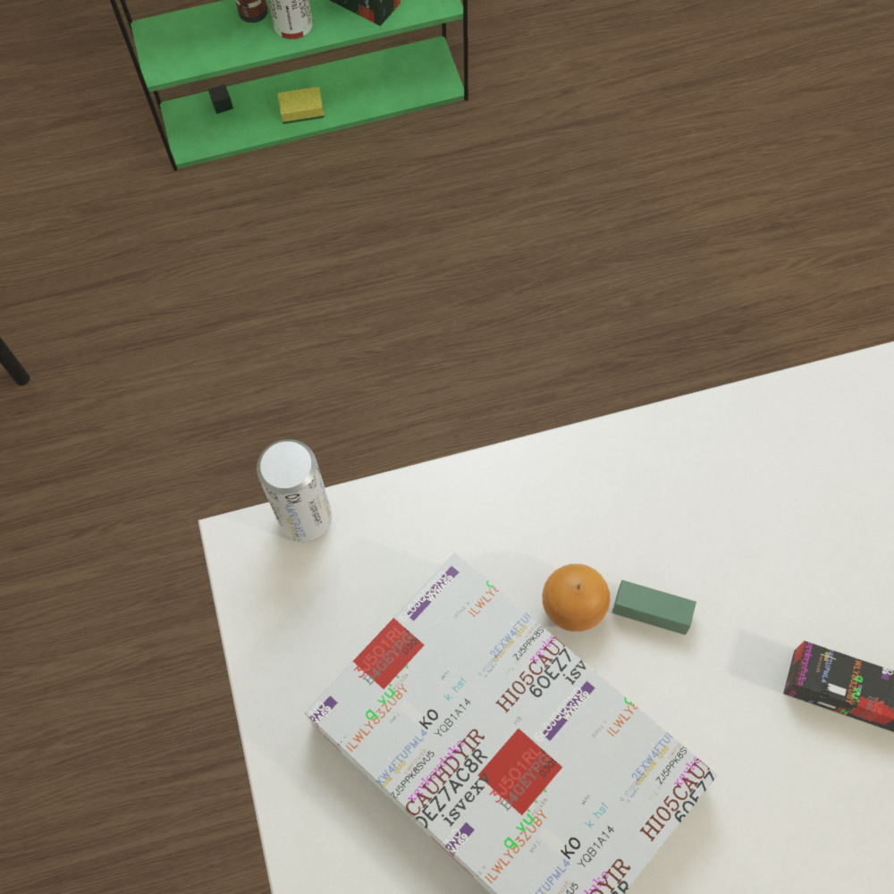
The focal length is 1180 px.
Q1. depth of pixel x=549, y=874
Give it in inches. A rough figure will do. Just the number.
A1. 38

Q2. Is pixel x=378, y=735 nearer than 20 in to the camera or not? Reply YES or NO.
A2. NO

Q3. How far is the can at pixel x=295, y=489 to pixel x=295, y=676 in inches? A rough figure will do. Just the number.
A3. 7

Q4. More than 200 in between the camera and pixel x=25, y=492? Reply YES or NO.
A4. NO

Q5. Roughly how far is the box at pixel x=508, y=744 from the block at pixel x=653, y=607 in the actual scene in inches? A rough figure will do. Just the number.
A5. 7

